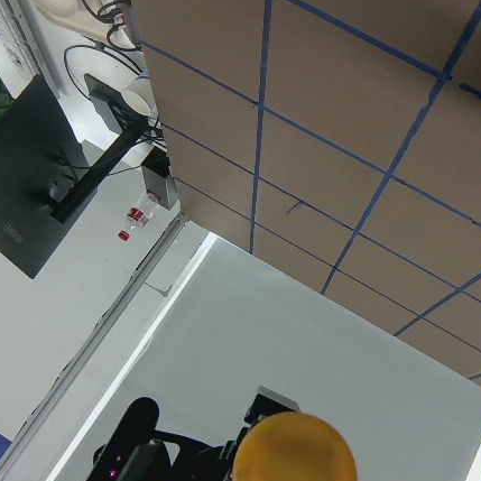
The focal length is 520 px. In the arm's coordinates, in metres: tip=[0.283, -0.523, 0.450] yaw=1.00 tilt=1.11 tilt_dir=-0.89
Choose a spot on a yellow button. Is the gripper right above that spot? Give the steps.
Yellow button: at (295, 469)
Going straight down, the gripper lands: above the picture
Offset right in the picture ≈ -0.004 m
Offset up in the picture ≈ -0.017 m
Picture right, in the arm's axes = (cos(yaw), sin(yaw)) = (cos(1.00), sin(1.00)) = (0.540, 0.841)
Picture up, in the arm's axes = (-sin(yaw), cos(yaw)) = (-0.841, 0.540)
Move = offset right * picture right + offset up * picture up = -0.004 * (0.540, 0.841) + (-0.017) * (-0.841, 0.540) = (0.012, -0.013) m
Target = tip + move = (0.283, -0.523) + (0.012, -0.013) = (0.295, -0.536) m
Length of the move = sqrt(0.012^2 + (-0.013)^2) = 0.018 m
Lined up (within 0.02 m)? 0.018 < 0.02, so yes
